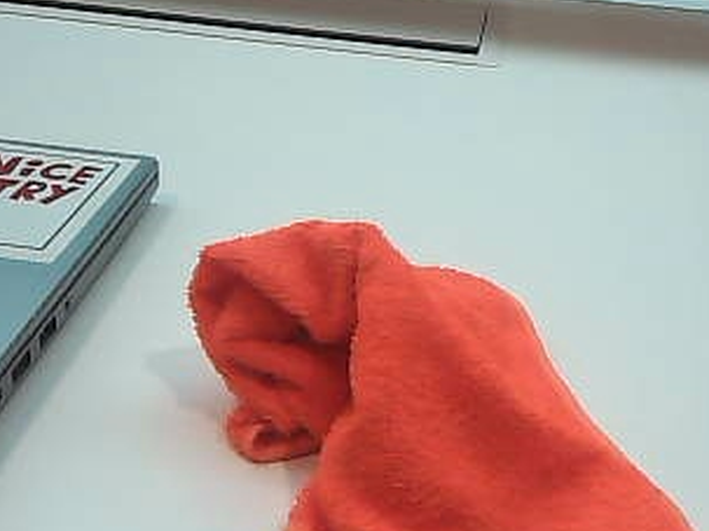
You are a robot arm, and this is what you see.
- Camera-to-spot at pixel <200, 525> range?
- 30.2 cm from the camera.
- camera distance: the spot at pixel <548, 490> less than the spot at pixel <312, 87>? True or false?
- true
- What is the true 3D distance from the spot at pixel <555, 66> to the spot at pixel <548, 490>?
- roughly 38.9 cm
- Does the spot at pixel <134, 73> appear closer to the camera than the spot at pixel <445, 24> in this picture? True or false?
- true
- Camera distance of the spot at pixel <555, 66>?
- Its depth is about 63.2 cm.
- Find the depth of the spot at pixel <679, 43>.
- Somewhere near 68.1 cm.
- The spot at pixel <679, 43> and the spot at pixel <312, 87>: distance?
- It's about 25.5 cm.
